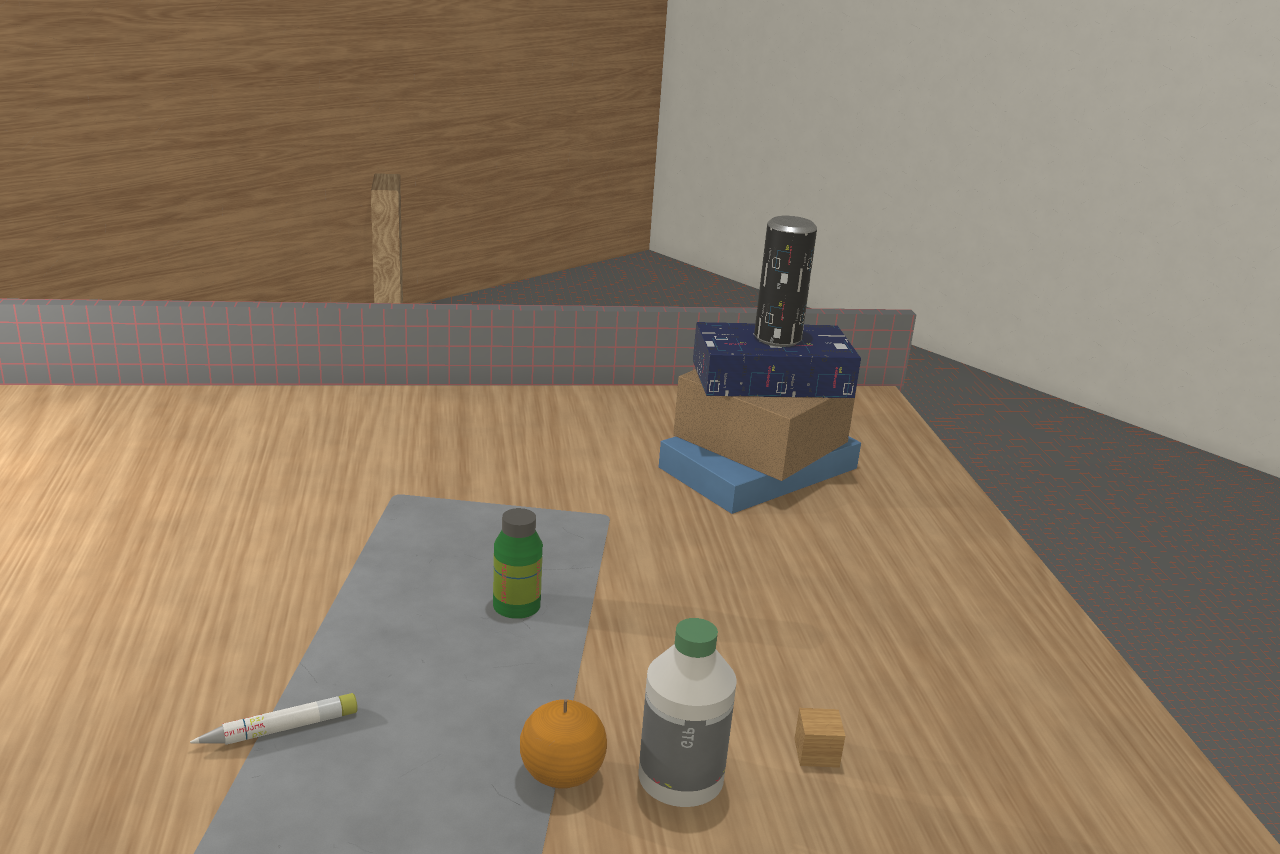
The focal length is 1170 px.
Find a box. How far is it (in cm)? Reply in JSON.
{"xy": [762, 427], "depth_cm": 125.9}
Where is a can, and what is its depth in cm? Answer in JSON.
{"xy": [785, 280], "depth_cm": 124.4}
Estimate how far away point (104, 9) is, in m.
3.078
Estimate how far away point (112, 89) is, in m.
3.164
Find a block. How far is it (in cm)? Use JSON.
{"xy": [819, 737], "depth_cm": 90.4}
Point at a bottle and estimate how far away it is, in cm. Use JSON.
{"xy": [687, 718], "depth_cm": 83.2}
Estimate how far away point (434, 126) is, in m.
3.950
